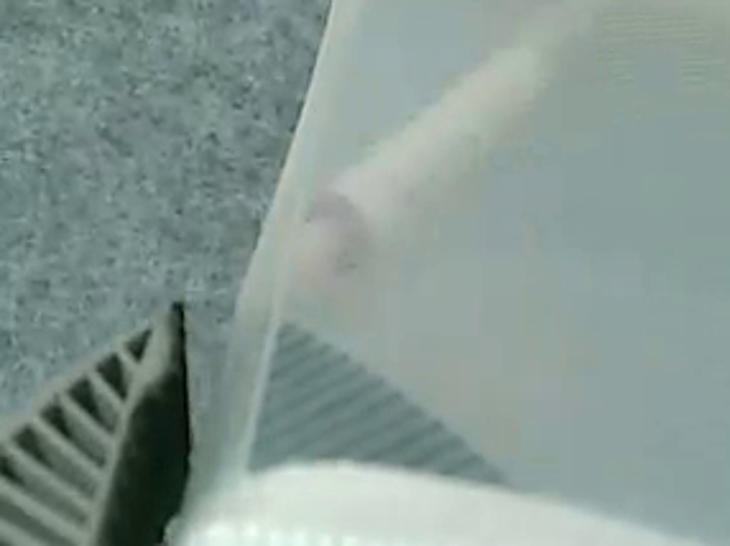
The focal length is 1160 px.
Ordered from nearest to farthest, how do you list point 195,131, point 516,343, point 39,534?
point 39,534 < point 516,343 < point 195,131

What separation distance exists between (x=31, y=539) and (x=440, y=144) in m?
0.12

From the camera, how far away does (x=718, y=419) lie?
18.2 centimetres

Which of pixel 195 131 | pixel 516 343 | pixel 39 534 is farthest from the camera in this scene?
pixel 195 131

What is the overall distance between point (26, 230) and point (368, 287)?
0.10m

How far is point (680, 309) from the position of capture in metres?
0.18

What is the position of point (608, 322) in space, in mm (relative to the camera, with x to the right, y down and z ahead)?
(37, 7, 180)

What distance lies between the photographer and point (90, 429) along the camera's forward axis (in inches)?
3.51

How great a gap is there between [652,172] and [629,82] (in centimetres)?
1.6

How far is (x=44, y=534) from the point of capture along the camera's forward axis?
0.256 feet

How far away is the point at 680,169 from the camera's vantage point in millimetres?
193

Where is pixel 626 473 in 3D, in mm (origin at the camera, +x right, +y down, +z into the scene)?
(39, 30, 180)

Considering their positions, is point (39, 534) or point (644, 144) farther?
point (644, 144)

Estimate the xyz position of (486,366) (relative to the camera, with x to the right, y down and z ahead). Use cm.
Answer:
(1.8, 1.4, 17.8)

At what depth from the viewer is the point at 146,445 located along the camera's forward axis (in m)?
0.09

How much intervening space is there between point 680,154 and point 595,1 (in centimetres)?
3.0

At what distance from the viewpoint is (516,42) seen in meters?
0.19

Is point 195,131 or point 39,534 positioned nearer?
point 39,534

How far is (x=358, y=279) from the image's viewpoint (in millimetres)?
177

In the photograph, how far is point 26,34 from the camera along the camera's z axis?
0.786 feet

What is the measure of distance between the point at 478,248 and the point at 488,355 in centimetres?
1.7
